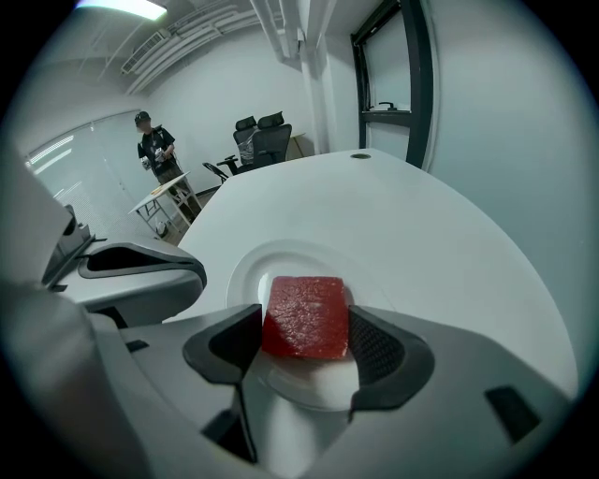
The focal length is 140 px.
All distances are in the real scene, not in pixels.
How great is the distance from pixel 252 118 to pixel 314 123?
94.7 centimetres

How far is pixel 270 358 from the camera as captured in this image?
9.0 cm

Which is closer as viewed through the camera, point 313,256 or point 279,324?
point 279,324

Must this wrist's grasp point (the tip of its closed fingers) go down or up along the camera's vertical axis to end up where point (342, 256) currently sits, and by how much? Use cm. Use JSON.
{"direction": "up", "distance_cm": 3.1}

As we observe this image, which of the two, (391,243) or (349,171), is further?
(349,171)

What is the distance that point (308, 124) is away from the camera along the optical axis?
1972 mm

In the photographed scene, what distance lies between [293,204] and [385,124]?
130.4cm

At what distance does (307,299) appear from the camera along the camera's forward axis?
0.093m

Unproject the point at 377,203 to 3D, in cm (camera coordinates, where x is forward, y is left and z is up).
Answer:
(21.6, -12.8, 5.6)

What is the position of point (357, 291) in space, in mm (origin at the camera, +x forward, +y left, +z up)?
(118, -52, -49)

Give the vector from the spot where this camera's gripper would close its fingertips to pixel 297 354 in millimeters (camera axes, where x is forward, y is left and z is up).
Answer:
(-34, -5, -19)

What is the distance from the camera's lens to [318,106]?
1.551m

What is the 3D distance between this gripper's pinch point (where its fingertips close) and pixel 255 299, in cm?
4.4

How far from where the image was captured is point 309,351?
0.239ft

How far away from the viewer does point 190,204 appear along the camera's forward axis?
5.425 feet

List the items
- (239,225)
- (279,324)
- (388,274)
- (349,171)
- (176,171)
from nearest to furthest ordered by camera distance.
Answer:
(279,324) → (388,274) → (239,225) → (349,171) → (176,171)

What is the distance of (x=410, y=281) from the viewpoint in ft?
0.388

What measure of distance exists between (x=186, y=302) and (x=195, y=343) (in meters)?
0.046

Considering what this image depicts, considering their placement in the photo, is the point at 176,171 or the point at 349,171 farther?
the point at 176,171

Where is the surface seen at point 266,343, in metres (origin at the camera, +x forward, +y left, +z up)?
(0.077, 0.022, -0.069)

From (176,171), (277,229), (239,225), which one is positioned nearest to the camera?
(277,229)

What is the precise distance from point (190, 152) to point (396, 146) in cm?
331.2

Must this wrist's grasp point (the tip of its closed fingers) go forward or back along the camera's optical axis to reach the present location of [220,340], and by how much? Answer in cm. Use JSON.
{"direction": "back", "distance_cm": 5.7}

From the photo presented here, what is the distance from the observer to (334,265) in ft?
0.475

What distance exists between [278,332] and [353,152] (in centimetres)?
56.8

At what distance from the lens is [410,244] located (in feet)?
0.488

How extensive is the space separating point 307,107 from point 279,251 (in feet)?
8.592
